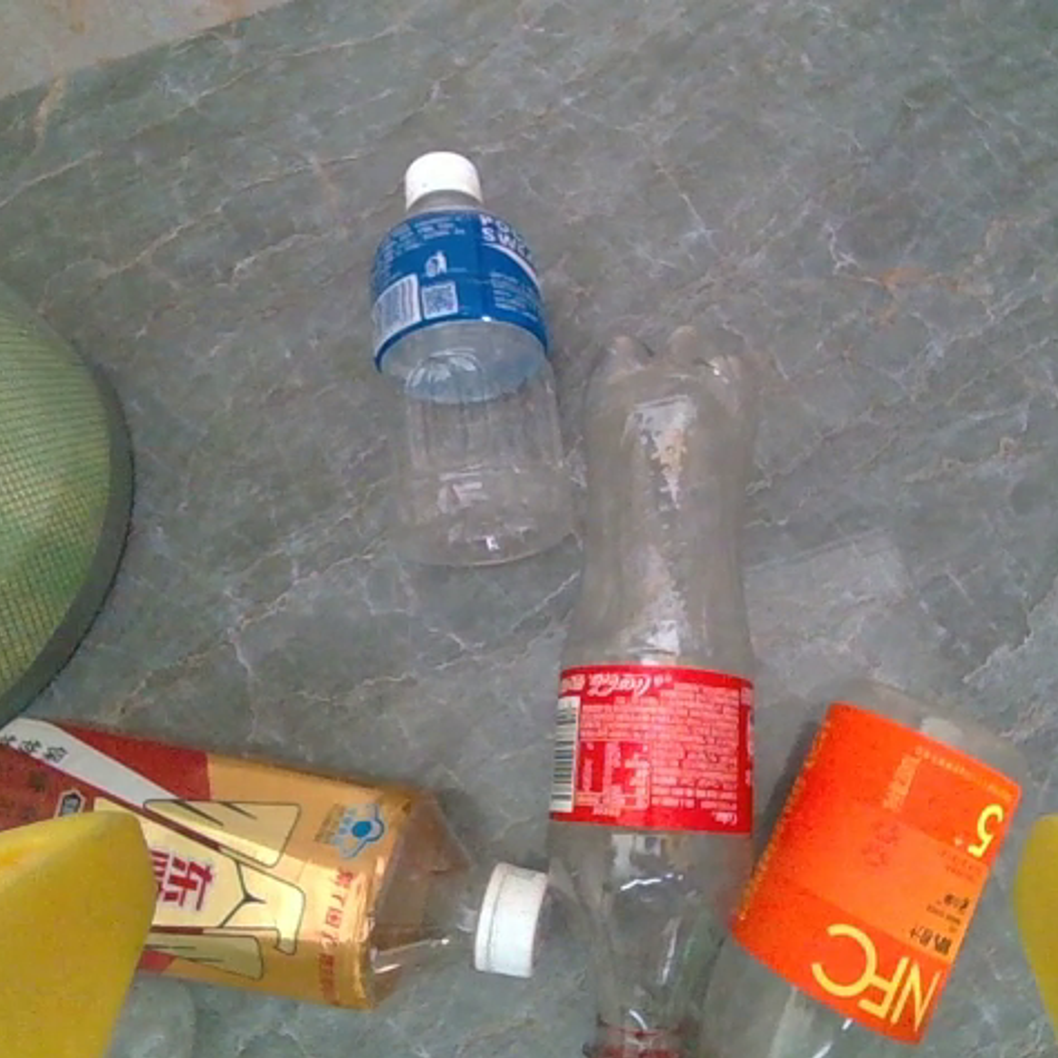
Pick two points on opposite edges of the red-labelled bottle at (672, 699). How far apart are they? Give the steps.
Actual size: about 5.8 cm
Opposite edges: (562, 699), (754, 700)
Size in the image = sqrt((754 - 562)^2 + (700 - 699)^2) = 192 px
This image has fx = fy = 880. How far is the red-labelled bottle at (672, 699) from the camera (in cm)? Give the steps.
Distance from the camera = focal length * actual size / size in the image = 880 * 5.8 / 192 = 26.6 cm
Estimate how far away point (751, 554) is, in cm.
32.6
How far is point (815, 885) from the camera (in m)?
0.237
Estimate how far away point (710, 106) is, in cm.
39.2
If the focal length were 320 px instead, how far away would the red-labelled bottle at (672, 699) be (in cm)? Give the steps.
Distance from the camera = focal length * actual size / size in the image = 320 * 5.8 / 192 = 9.7 cm
